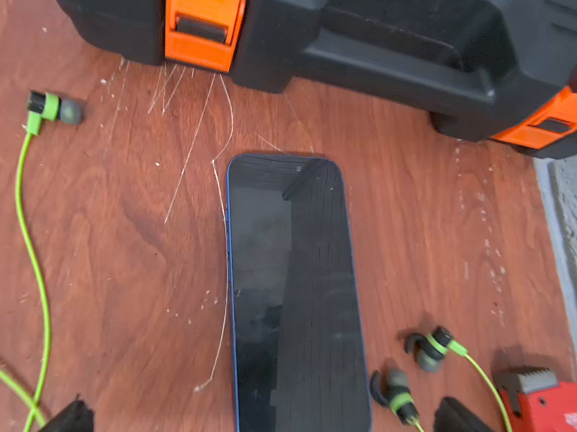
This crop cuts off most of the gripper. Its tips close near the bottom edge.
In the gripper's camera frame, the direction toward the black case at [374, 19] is up.
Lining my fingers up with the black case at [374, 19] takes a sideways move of 6.1 cm to the right.
